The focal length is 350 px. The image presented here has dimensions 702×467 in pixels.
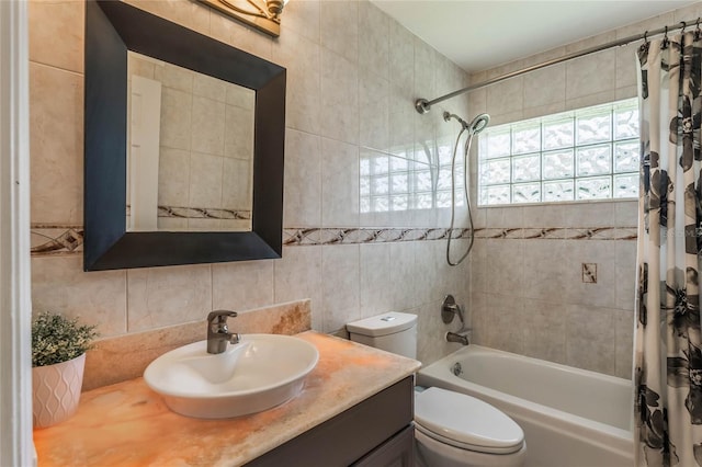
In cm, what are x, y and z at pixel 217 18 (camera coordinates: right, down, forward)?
(-45, -73, 118)

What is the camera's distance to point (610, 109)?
6.95ft

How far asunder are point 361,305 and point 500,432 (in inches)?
30.8

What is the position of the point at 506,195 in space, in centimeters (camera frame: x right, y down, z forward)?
(113, -28, 253)

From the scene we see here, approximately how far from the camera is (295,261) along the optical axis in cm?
143

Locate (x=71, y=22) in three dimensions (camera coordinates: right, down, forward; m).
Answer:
(-0.73, -0.55, 0.90)

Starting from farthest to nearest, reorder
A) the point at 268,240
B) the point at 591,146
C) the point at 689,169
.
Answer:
the point at 591,146 → the point at 689,169 → the point at 268,240

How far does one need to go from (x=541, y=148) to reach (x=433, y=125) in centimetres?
80

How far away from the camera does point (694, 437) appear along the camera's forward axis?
146cm

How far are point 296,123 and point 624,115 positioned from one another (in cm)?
200

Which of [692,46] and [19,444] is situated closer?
[19,444]

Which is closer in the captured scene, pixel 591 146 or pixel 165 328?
pixel 165 328

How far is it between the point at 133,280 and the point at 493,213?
2.28 metres

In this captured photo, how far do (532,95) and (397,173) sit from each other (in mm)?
1201

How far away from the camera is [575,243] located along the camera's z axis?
2189 millimetres

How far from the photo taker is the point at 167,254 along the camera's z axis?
104 cm

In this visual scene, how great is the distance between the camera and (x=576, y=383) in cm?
212

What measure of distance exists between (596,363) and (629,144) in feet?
4.40

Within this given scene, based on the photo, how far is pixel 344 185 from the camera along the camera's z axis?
1.63 metres

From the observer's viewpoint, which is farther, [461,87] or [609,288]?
[461,87]

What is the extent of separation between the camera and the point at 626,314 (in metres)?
2.03

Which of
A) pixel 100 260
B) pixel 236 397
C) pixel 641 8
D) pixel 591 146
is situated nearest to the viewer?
pixel 236 397

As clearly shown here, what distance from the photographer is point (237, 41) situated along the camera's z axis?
1.23 meters
